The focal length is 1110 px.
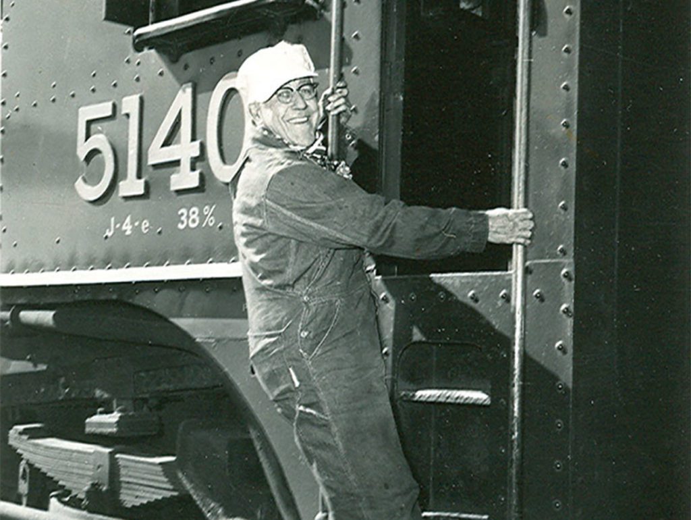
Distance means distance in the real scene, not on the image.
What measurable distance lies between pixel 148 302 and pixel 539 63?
1.65 metres

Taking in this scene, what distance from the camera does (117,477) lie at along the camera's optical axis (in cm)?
410

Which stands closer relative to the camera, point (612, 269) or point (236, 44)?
point (612, 269)

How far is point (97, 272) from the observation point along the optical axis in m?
3.96

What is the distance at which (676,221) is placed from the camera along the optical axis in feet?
9.70

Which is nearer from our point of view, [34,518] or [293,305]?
[293,305]

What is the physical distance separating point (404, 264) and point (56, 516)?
1.96m

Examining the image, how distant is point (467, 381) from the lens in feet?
9.66

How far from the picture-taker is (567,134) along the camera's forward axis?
2.73 m

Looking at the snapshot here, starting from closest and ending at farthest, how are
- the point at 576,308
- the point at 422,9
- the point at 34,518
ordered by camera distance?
the point at 576,308 < the point at 422,9 < the point at 34,518

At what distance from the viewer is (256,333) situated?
9.93 feet

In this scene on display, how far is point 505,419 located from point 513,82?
50.9 inches

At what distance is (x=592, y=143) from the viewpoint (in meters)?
2.75

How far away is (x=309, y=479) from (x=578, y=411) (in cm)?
89

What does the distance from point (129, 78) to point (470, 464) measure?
6.28ft

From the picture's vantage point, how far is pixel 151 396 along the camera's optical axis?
4.29 meters

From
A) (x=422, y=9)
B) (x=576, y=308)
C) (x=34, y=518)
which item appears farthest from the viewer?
(x=34, y=518)

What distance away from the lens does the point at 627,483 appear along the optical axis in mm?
2795

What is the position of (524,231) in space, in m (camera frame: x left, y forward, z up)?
(-0.44, 2.75, 0.07)

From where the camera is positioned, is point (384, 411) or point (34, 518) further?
point (34, 518)

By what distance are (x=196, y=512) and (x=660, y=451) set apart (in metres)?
2.11

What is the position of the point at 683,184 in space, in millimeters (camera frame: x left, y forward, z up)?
(-909, 2984, 202)

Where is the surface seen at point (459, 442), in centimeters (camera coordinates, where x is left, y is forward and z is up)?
(-30, 292, -48)
